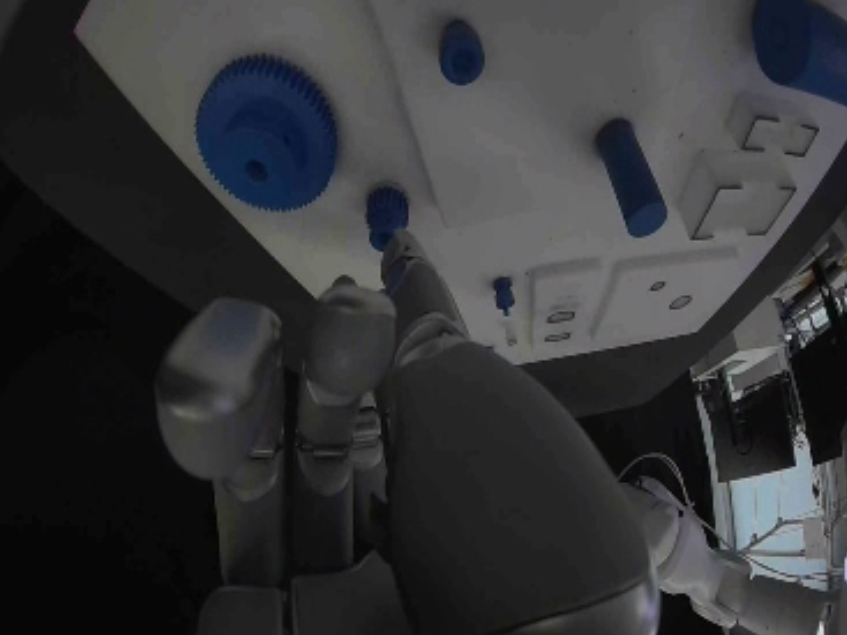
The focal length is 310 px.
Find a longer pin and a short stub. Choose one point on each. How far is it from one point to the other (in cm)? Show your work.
Longer pin: at (633, 176), depth: about 9.3 cm
Short stub: at (458, 49), depth: about 7.1 cm
Difference across the image: about 6.6 cm
Depth difference = 9.3 - 7.1 = 2.2 cm
Straight-line distance = sqrt(difference across the image^2 + depth difference^2) = sqrt(6.6^2 + 2.2^2) = 7.0 cm
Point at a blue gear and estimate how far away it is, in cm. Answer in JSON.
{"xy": [266, 128], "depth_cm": 9.0}
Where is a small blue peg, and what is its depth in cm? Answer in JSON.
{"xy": [384, 218], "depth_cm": 13.8}
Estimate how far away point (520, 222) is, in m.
0.170
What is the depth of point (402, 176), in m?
0.139
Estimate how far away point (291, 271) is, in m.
0.189
